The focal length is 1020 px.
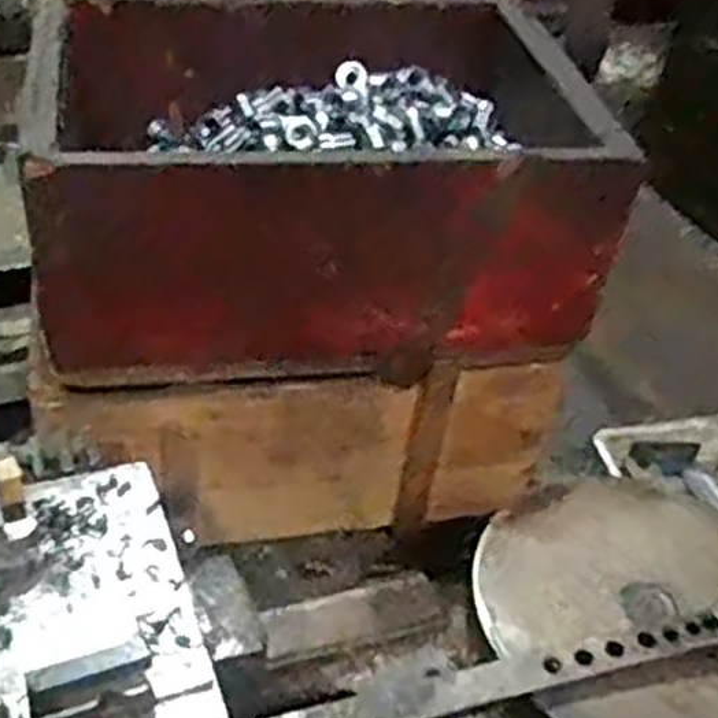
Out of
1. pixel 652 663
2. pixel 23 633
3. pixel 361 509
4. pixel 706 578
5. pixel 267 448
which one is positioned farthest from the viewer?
pixel 361 509

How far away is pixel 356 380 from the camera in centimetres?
66.5

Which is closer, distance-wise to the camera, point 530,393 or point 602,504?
point 602,504

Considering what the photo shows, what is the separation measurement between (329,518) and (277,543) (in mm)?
43

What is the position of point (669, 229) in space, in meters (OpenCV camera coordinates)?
(0.782, -0.329, 2.646)

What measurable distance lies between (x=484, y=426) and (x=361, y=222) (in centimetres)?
21.9

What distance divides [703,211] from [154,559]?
7.697 ft

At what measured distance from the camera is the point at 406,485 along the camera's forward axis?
74.5 centimetres

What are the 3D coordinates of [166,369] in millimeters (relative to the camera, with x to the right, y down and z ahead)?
(-119, 6, 621)

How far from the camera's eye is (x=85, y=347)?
591 mm

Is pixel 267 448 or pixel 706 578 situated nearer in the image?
pixel 706 578

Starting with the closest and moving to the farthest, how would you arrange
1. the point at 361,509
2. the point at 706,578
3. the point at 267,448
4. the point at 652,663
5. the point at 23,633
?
the point at 23,633
the point at 652,663
the point at 706,578
the point at 267,448
the point at 361,509

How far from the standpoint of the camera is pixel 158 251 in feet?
1.87

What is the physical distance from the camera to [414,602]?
1.904 ft

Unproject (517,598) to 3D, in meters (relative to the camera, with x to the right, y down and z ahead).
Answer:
(0.084, 0.129, 0.557)

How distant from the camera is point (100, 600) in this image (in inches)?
18.59

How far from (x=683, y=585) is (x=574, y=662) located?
0.10 meters

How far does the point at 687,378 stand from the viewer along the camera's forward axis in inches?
90.21

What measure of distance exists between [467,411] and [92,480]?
28.8cm

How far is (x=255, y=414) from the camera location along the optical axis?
664 mm

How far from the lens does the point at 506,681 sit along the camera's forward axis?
0.51 meters

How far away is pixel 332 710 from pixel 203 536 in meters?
0.25
